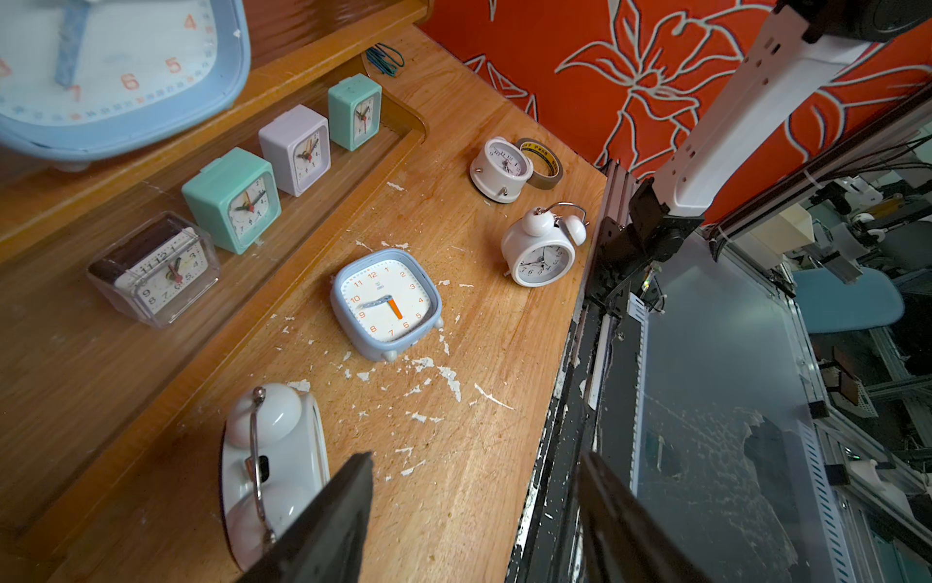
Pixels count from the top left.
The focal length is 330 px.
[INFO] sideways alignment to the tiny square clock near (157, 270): 20.8cm left
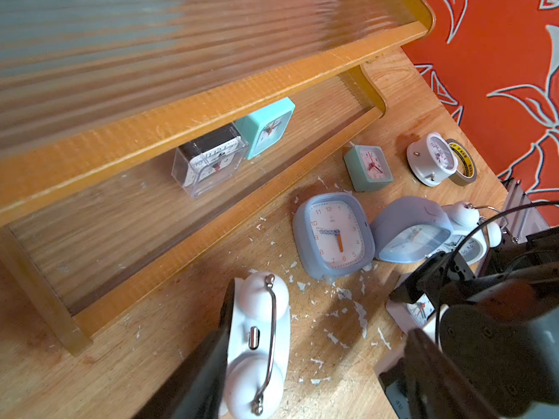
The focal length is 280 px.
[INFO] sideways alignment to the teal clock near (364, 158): 7.8cm right
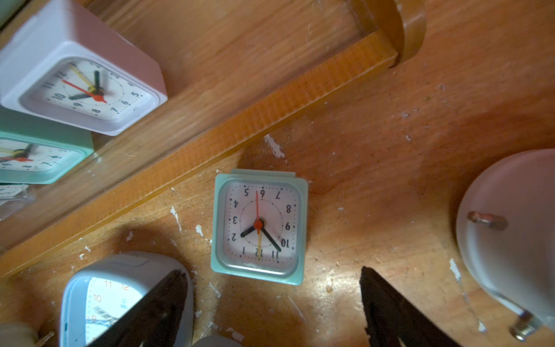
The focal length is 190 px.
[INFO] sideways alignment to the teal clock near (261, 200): 0.8cm left
